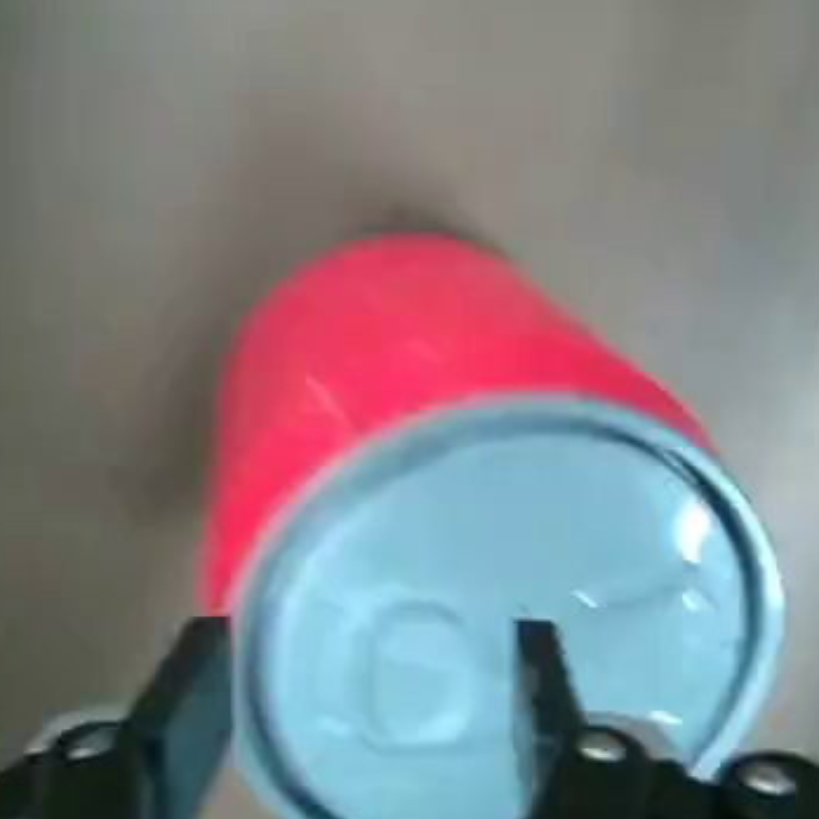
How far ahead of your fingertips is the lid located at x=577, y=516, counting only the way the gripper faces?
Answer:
roughly 4.4 inches
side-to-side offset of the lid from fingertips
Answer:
right by 2.0 inches
